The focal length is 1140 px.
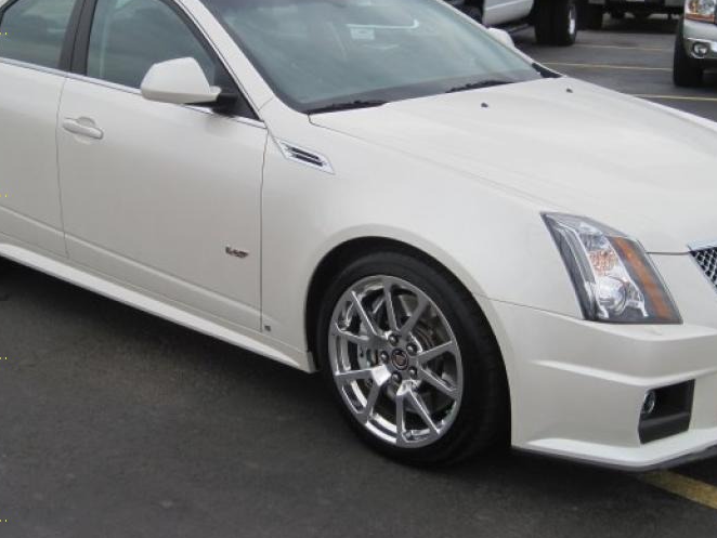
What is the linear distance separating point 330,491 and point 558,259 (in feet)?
3.48

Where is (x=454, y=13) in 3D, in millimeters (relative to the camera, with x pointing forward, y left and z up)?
(5510, -465, 1240)

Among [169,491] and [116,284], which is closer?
[169,491]

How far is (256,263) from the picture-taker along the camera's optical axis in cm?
412

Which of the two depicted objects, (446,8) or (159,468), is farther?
(446,8)

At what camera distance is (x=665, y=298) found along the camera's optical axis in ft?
11.2

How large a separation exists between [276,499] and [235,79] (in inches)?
62.1

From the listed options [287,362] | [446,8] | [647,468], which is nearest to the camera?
[647,468]

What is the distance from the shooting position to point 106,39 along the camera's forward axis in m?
4.85

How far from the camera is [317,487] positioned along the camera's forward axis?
3744 millimetres

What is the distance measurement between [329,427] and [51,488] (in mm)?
1029

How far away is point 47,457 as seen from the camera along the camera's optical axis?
155 inches

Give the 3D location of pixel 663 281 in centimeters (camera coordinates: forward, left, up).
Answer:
(342, -91, -4)

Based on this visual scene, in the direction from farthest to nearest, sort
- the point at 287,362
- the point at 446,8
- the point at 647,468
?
the point at 446,8 → the point at 287,362 → the point at 647,468

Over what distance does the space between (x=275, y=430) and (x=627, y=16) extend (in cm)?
2263

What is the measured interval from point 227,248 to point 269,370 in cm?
76

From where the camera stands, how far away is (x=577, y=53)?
17030mm

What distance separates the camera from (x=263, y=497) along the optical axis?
368 centimetres

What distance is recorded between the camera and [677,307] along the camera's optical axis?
11.2ft

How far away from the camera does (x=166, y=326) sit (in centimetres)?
524

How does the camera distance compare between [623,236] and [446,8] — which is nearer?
[623,236]

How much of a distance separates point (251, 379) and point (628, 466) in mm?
1756

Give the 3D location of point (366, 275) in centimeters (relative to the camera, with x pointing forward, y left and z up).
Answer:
(378, -3, -2)
